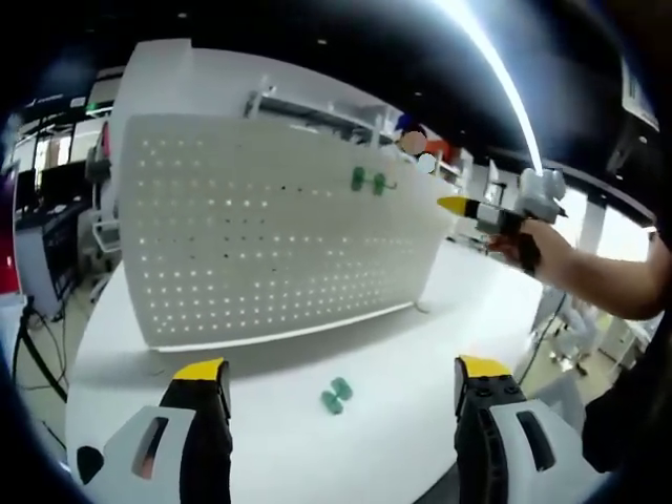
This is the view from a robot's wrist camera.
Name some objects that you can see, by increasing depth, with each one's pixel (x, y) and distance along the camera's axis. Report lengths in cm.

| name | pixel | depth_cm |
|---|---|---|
| white pegboard | [242, 231] | 29.3 |
| white metal shelf | [348, 126] | 256.7 |

